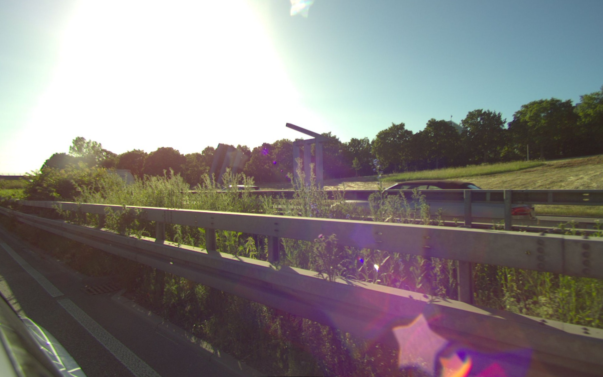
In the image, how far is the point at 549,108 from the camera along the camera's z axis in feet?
206

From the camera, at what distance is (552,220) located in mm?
5039

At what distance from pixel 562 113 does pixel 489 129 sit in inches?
534

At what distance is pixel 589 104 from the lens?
55507mm

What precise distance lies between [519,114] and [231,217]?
80403 millimetres

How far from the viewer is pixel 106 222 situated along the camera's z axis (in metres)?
5.90

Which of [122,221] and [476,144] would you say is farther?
[476,144]

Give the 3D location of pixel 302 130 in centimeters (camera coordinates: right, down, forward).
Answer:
(112, -1098, 6265)

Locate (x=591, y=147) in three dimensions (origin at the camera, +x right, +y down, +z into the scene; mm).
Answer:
(72775, -9485, 77456)

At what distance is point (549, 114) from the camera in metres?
61.7

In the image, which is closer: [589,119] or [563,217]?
[563,217]

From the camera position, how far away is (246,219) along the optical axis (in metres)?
5.38

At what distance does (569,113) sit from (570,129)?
3.62 meters

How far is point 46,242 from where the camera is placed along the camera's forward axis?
8.12m

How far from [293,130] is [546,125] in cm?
4969

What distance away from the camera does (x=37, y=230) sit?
30.1ft

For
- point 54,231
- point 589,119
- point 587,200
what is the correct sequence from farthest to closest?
point 589,119 > point 54,231 > point 587,200

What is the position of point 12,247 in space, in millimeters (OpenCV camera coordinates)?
(-7828, 1610, 8618)

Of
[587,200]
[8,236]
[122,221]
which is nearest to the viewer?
[587,200]

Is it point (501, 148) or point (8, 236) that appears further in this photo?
point (501, 148)

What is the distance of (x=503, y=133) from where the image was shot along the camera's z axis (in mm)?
72971

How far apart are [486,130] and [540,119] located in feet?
34.6

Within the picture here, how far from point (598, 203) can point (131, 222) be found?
7.24m
